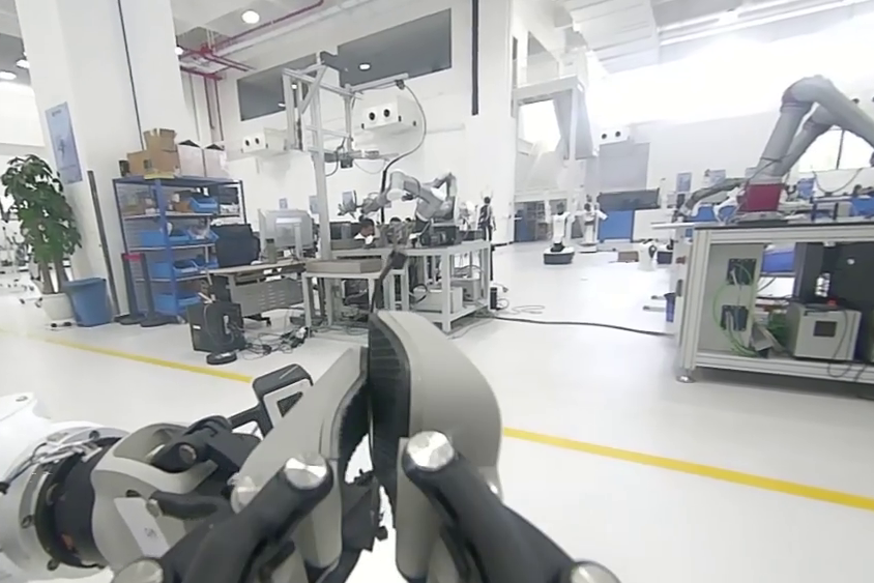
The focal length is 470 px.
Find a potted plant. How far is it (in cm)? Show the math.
Pixel: (42, 209)
Opposite edges: (28, 243), (76, 226)
Apparent span = √((76 - 28)² + (243 - 226)²) = 51 px
True span ≈ 47.0 cm
Distance from the camera = focal length × true span / apparent span = 470 × 47.0 / 51 = 433.1 cm
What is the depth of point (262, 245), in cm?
419.4
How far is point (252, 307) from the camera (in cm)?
397.5
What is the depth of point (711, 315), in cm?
267.9
